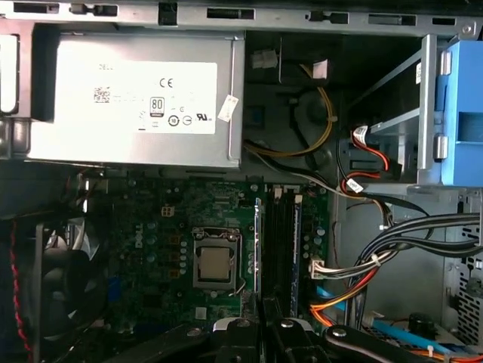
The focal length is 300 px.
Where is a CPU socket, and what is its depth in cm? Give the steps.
Location: (216, 245)
Edges: (216, 228), (216, 290)
Span in the image = 290 − 228 = 62 px
Physical span ≈ 6.6 cm
Distance = focal length × physical span ÷ span in the image = 300 × 6.6 ÷ 62 = 31.9 cm
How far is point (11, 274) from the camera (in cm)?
17.7
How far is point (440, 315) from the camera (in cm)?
33.7
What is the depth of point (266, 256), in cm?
30.9
